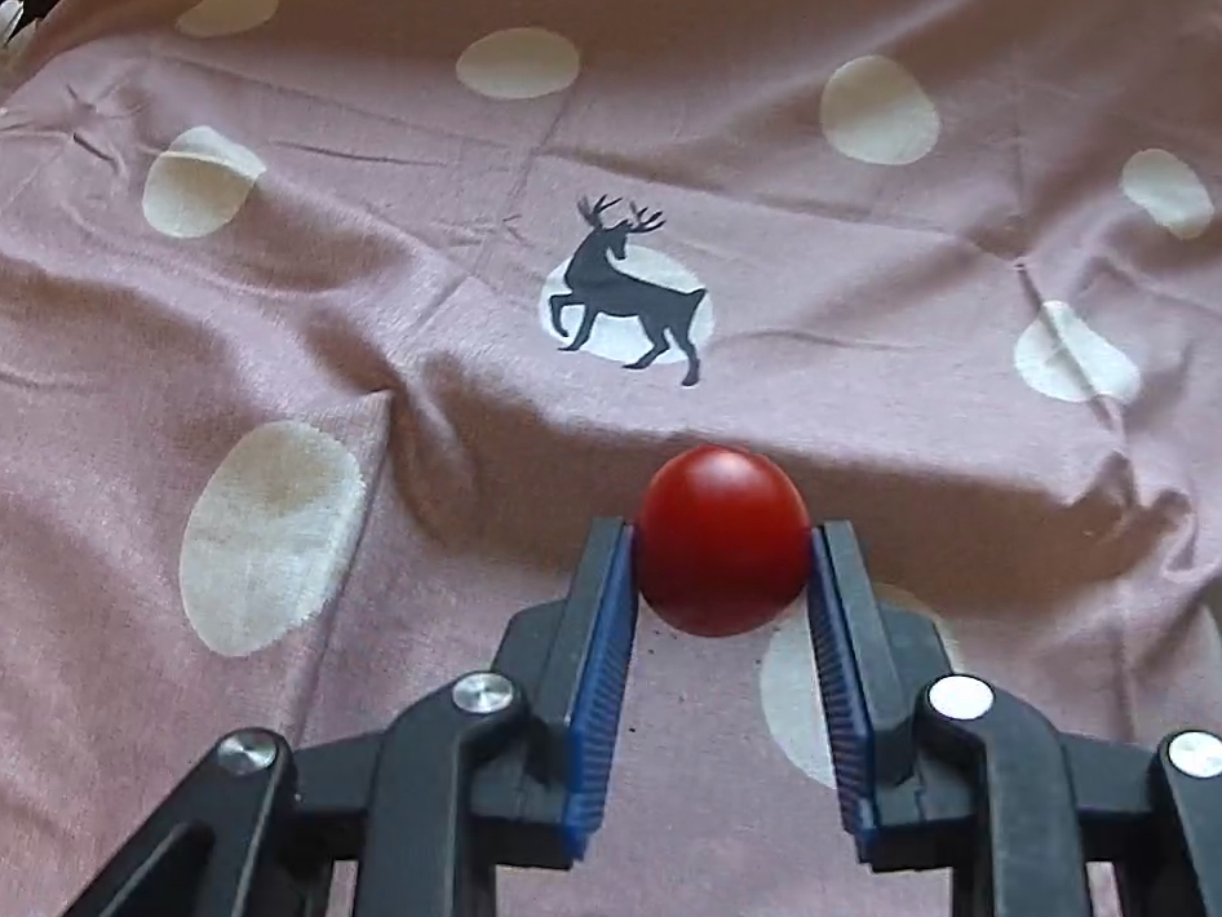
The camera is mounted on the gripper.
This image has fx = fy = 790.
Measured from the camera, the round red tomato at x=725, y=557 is 11 cm away.
